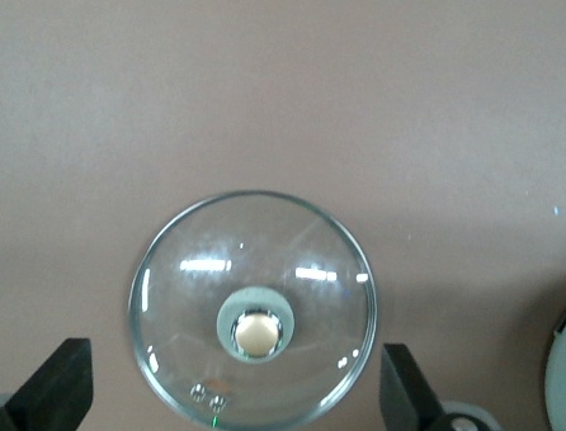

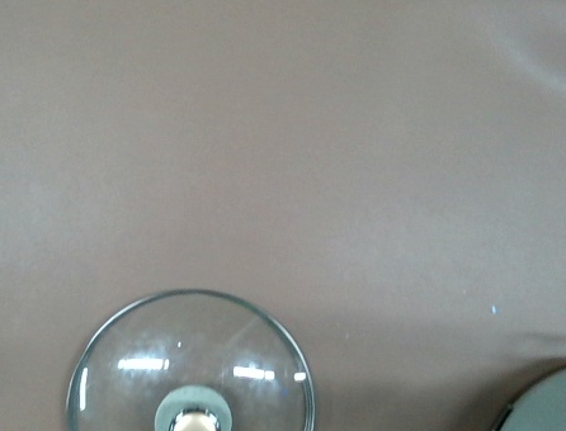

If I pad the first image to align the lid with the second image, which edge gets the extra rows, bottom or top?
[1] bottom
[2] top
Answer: 2
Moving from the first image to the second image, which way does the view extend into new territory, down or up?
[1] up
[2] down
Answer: 1
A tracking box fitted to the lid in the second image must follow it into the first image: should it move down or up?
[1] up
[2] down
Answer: 1
